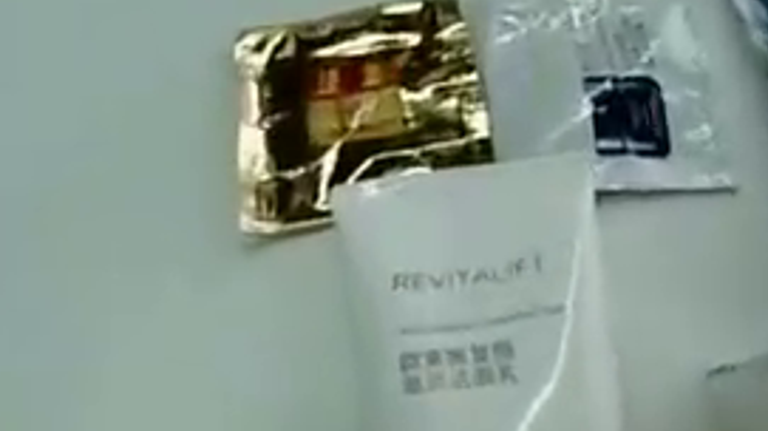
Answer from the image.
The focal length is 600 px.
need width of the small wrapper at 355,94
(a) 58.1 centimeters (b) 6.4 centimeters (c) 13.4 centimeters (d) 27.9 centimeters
b
